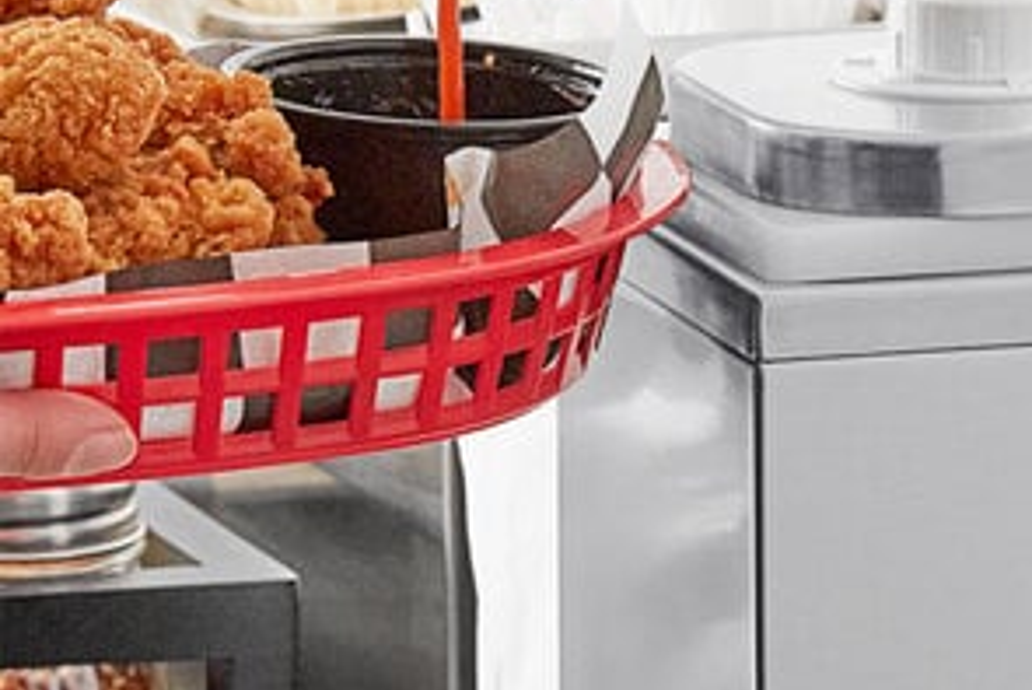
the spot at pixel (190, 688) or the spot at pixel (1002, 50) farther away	The spot at pixel (190, 688).
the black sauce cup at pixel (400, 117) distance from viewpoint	1.27 meters.
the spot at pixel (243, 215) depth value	1.18 meters.
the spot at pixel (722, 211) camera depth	1.32 meters.
